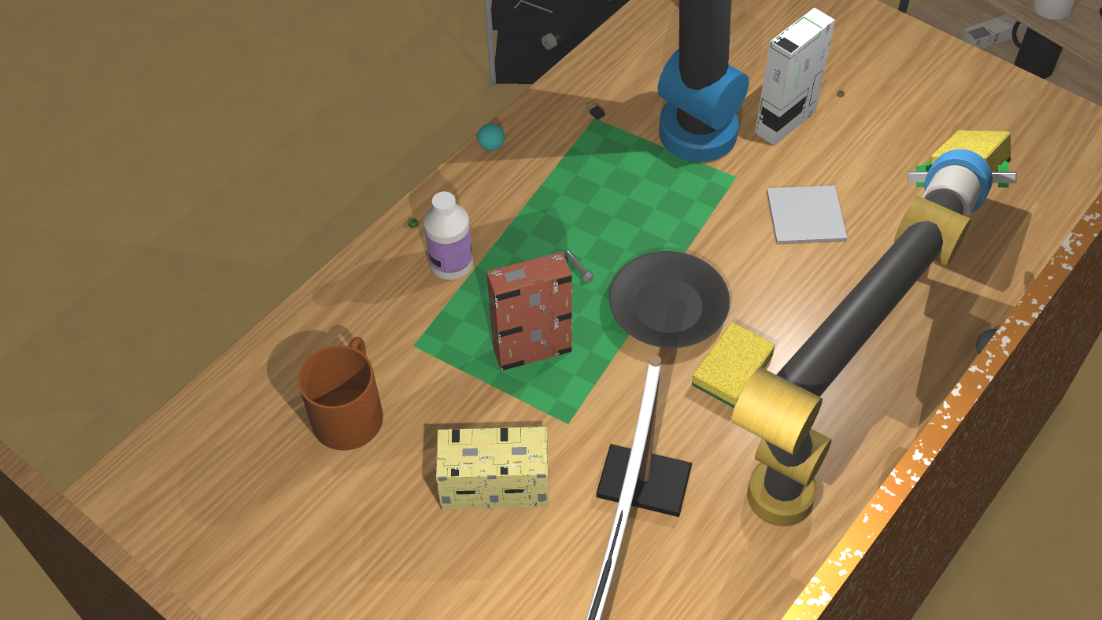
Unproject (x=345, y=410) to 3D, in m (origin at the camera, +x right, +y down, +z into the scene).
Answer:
(-0.241, 0.118, 1.518)

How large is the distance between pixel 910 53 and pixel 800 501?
83.1cm

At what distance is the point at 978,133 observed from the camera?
1714mm

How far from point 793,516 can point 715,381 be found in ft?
0.67

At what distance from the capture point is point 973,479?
5.049 feet

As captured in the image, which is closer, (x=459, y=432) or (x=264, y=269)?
(x=459, y=432)

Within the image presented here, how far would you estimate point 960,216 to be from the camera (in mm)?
1453

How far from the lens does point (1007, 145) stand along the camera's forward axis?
1696 mm

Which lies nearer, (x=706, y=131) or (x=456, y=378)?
(x=456, y=378)

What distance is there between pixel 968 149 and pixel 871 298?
17.09 inches

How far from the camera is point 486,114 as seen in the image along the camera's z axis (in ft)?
9.39

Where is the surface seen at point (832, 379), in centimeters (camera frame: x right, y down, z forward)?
(27.5, 6.8, 126.1)

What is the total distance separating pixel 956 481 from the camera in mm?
1341

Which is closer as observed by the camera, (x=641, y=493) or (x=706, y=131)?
(x=641, y=493)

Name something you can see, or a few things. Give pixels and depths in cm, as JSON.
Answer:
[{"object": "box", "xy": [793, 75], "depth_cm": 178.2}, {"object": "tile", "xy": [806, 214], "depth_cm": 179.4}]

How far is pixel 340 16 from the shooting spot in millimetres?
3057

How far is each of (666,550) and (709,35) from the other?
0.67 meters

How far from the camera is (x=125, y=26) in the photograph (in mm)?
3049
